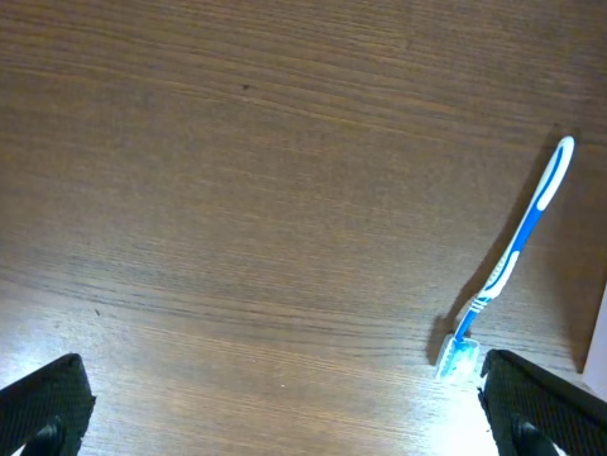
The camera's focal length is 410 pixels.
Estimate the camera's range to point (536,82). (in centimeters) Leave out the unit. 26.7
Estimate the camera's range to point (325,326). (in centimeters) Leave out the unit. 31.2
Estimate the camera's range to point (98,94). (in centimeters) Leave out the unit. 27.6
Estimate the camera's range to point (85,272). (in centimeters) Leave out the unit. 30.7
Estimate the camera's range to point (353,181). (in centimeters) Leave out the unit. 28.5
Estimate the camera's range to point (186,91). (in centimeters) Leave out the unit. 27.4
